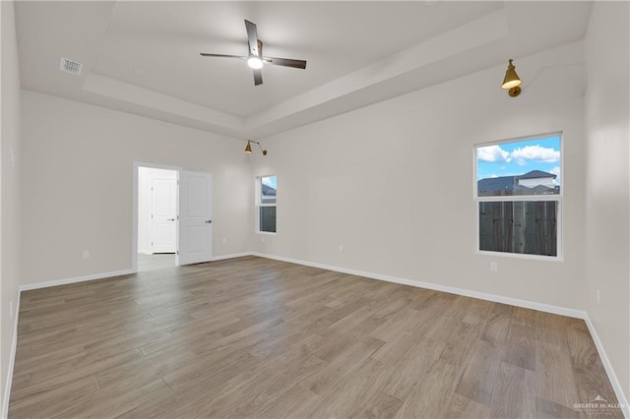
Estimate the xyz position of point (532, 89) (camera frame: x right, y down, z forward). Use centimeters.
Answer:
(258, -142, 315)

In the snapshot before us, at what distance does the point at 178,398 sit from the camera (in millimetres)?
1674

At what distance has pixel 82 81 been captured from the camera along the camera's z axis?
12.5ft

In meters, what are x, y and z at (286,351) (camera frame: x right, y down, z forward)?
(-0.24, 1.20, 2.23)

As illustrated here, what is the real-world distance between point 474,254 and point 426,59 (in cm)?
261

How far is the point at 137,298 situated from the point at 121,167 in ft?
8.84

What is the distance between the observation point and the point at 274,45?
350cm

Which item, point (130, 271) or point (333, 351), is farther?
point (130, 271)

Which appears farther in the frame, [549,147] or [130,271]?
[130,271]

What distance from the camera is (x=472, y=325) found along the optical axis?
107 inches

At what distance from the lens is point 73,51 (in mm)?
3104

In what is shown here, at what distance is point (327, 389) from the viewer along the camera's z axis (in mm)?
1776

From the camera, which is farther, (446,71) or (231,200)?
(231,200)

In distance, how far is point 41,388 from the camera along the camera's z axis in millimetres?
1768

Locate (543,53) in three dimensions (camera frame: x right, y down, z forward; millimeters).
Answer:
(2652, -1808, 3072)

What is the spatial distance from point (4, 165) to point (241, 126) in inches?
190

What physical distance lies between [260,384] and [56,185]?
4780 mm

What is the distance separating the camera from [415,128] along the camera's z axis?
161 inches

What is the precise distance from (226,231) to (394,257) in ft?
13.8

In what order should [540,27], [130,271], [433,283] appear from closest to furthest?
[540,27] < [433,283] < [130,271]

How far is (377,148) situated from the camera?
15.0ft

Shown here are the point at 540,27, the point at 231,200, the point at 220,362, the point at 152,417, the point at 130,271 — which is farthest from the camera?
the point at 231,200

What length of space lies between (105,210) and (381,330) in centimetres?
504
